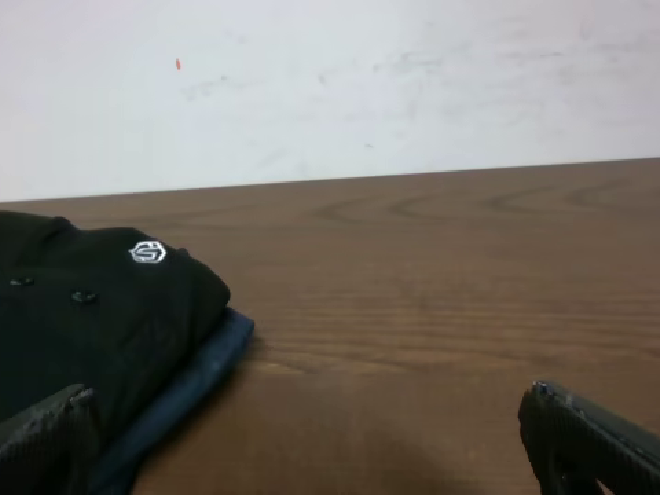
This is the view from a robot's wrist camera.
**Does the surface at 161,194 fall at a range of less than 40 in from the camera?**
Yes.

**Does the surface at 92,337 fall at a range of less than 20 in from the camera?**
Yes.

**Does the surface at 267,245 fall at a range of less than 10 in from the camera?**
No.

